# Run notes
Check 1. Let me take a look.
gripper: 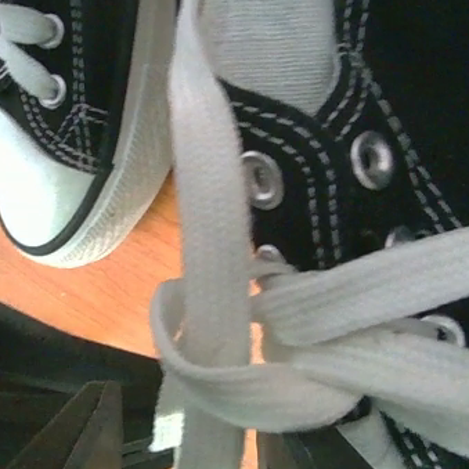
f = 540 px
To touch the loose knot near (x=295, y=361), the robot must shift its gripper 16 millimetres right, 18 millimetres up and 9 millimetres back.
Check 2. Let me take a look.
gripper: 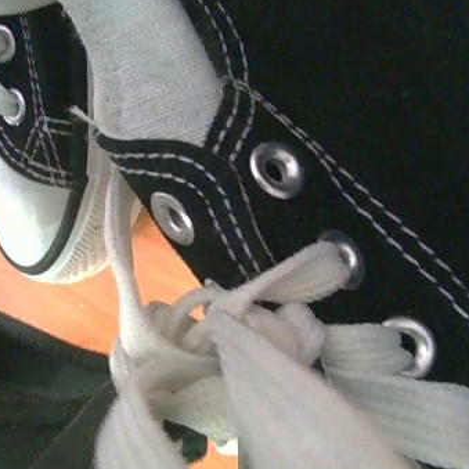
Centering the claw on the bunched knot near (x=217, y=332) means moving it 4 millimetres right and 18 millimetres up.
